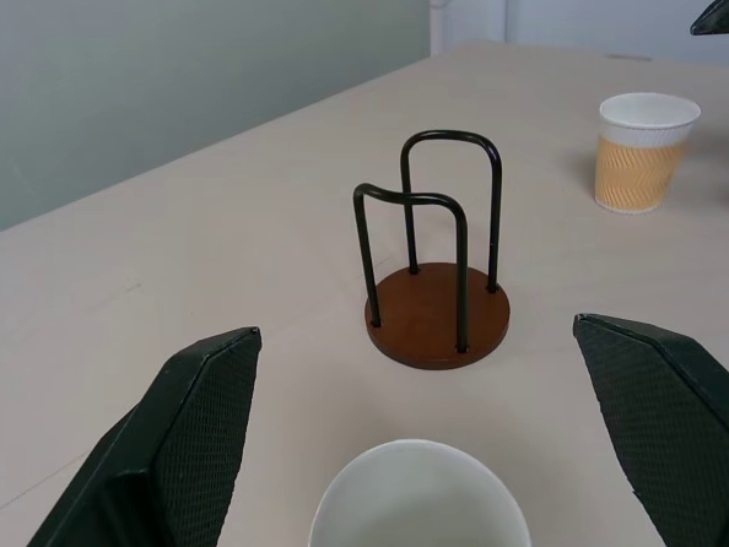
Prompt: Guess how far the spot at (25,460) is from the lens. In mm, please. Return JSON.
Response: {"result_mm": 304}

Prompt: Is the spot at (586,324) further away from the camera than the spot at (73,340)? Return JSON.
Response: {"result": false}

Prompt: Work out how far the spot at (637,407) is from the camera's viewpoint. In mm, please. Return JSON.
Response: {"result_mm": 81}

